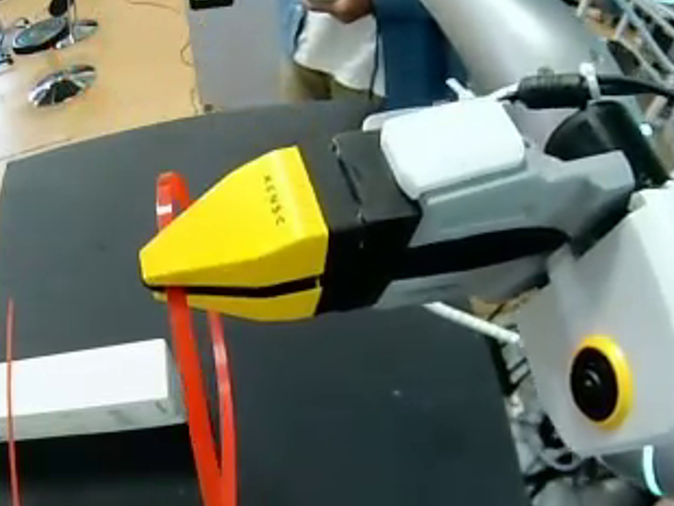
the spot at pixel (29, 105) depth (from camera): 77.3 inches
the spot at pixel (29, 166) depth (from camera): 27.0 inches
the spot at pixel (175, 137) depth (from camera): 29.2 inches
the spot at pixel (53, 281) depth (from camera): 22.1 inches
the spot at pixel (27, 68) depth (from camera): 85.9 inches
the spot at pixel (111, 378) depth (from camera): 15.4 inches
